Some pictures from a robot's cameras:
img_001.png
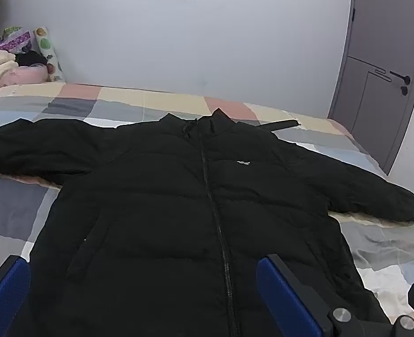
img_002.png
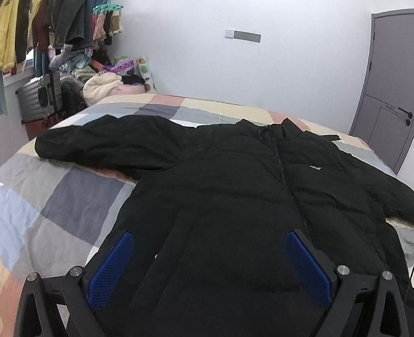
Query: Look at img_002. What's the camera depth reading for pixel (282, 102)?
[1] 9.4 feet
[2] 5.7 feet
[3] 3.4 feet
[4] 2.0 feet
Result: 2
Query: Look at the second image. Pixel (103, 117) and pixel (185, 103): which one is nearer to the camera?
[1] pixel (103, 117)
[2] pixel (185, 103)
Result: 1
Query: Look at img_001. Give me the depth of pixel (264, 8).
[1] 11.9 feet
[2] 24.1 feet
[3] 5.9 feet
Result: 3
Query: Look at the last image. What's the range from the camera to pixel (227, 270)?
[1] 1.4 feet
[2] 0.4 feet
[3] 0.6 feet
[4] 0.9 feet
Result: 3
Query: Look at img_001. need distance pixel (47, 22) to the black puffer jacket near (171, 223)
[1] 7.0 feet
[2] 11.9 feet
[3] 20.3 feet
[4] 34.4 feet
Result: 1
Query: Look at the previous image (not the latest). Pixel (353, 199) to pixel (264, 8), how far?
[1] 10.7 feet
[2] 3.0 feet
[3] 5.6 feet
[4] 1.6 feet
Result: 3
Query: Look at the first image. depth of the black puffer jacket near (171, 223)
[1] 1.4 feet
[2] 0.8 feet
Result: 1
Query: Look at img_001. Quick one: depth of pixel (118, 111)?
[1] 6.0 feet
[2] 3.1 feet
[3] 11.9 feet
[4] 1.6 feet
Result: 2
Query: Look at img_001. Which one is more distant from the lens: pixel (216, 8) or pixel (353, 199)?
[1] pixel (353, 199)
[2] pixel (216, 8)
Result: 2
